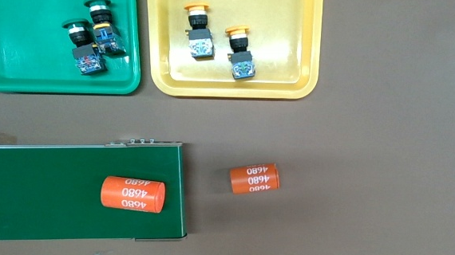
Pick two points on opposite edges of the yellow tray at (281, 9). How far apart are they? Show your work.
True size ≈ 26.6 cm
Opposite edges: (150, 39), (320, 39)
Size in the image = 320 - 150 = 170 px
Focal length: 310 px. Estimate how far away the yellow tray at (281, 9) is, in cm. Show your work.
Distance = focal length * true size / size in the image = 310 * 26.6 / 170 = 48.5 cm
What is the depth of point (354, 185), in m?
0.569
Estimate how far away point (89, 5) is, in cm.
46.2
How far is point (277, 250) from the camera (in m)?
0.593
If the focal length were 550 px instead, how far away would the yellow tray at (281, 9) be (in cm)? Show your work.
Distance = focal length * true size / size in the image = 550 * 26.6 / 170 = 86.1 cm
